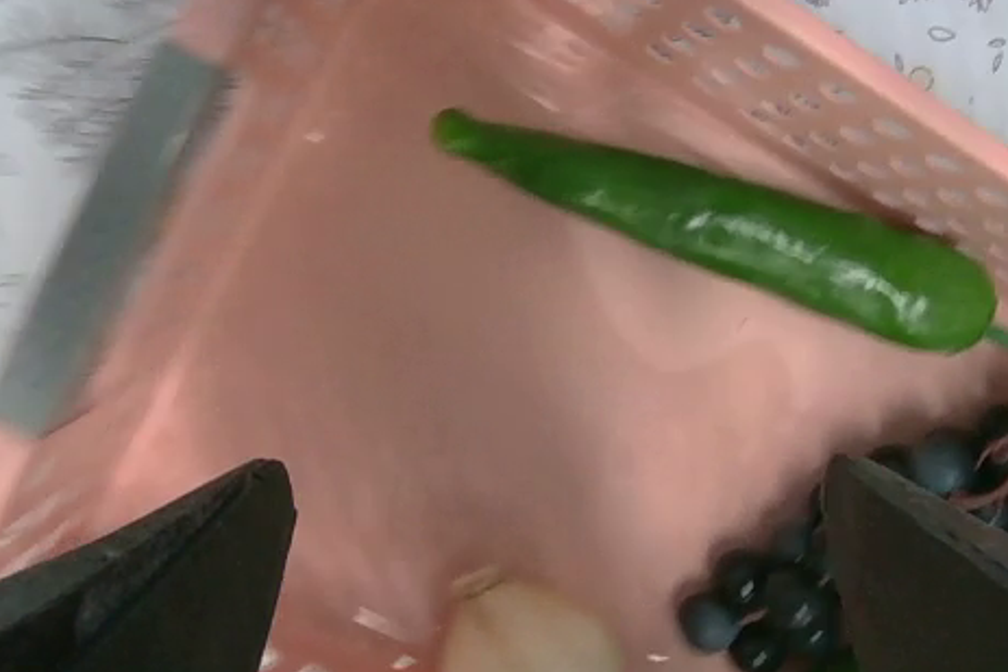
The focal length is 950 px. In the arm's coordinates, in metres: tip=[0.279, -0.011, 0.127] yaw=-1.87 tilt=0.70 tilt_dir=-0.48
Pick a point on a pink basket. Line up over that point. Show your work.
Pink basket: pixel (547, 407)
Spot straight below the gripper: (494, 345)
Error right in the image ≈ 0.015 m
Error up in the image ≈ -0.019 m
Image right, in the arm's axes = (cos(yaw), sin(yaw)) = (cos(-1.87), sin(-1.87)) = (-0.295, -0.956)
Image up, in the arm's axes = (-sin(yaw), cos(yaw)) = (0.956, -0.295)
Move = error right × image right + error up × image up = 0.015 × (-0.295, -0.956) + (-0.019) × (0.956, -0.295) = (-0.023, -0.009) m
Target = tip + move = (0.279, -0.011) + (-0.023, -0.009) = (0.256, -0.020) m
Length of the move = √((-0.023)² + (-0.009)²) = 0.025 m
Lined up already (within 0.02 m)? 0.025 ≥ 0.02, so no
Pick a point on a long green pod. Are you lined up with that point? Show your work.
Long green pod: pixel (880, 277)
Spot straight below the gripper: (494, 345)
Error right in the image ≈ 0.103 m
Error up in the image ≈ 0.020 m
Image right, in the arm's axes = (cos(yaw), sin(yaw)) = (cos(-1.87), sin(-1.87)) = (-0.295, -0.956)
Image up, in the arm's axes = (-sin(yaw), cos(yaw)) = (0.956, -0.295)
Move = error right × image right + error up × image up = 0.103 × (-0.295, -0.956) + 0.020 × (0.956, -0.295) = (-0.011, -0.104) m
Target = tip + move = (0.279, -0.011) + (-0.011, -0.104) = (0.268, -0.115) m
Length of the move = √((-0.011)² + (-0.104)²) = 0.105 m
Lined up (within 0.02 m)? 0.105 ≥ 0.02, so no
